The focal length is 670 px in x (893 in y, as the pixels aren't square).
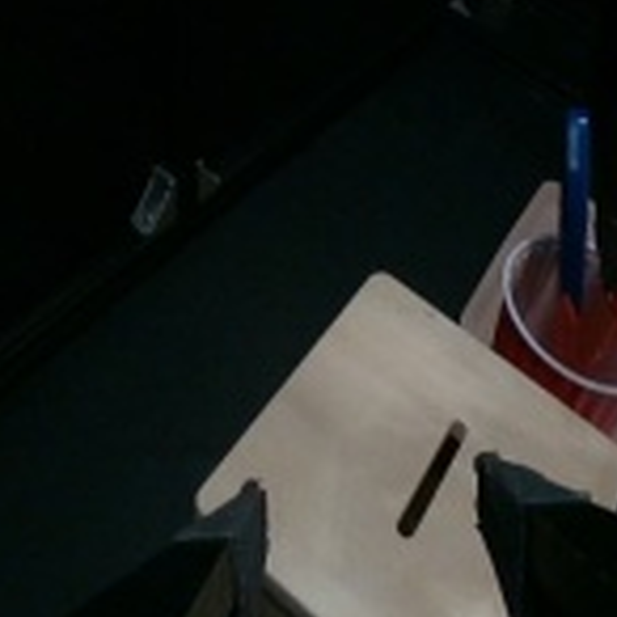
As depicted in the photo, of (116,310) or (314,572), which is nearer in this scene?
(314,572)

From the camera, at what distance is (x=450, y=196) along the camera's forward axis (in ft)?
1.844

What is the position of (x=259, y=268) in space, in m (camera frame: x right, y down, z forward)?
(-0.034, -0.021, 0.486)

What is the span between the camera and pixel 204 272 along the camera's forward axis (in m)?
0.477

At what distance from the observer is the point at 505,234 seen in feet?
1.786

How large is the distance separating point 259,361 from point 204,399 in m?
0.043

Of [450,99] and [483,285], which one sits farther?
[450,99]

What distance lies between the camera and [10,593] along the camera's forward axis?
33.6 cm

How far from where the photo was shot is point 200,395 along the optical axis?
41.9 centimetres

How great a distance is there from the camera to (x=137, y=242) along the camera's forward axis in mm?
469

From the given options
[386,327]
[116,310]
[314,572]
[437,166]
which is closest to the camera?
[314,572]

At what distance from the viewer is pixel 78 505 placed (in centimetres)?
36.7

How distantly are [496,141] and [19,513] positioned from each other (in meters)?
0.462

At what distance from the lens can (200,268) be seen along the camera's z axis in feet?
1.568

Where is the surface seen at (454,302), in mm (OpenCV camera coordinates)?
(109, -3, 493)

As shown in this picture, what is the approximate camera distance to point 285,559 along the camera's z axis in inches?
9.85

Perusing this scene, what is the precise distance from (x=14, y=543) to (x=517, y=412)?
26.3 cm

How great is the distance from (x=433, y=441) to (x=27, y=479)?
0.228 meters

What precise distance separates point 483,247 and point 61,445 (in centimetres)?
33.2

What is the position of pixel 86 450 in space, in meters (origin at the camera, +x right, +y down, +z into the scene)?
(-0.127, 0.061, 0.387)

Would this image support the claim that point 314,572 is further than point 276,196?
No

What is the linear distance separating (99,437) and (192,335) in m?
0.081

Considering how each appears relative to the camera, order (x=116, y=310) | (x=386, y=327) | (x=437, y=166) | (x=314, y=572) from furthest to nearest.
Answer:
(x=437, y=166), (x=116, y=310), (x=386, y=327), (x=314, y=572)
